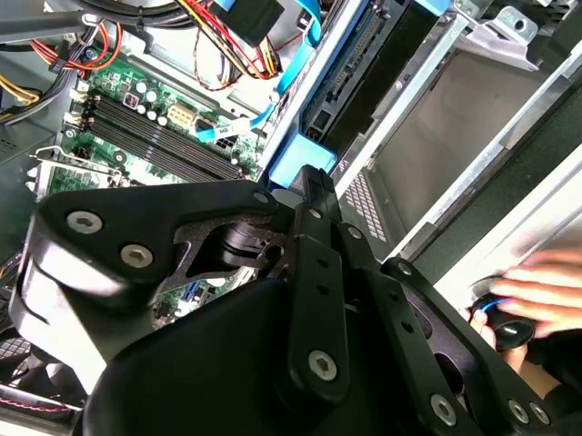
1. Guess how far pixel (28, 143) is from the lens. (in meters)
0.292 m
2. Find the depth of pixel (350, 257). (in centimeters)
11.2 cm
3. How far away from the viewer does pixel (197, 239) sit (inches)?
3.9 in
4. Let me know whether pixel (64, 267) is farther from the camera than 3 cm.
Yep
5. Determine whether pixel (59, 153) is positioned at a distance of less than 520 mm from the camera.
Yep
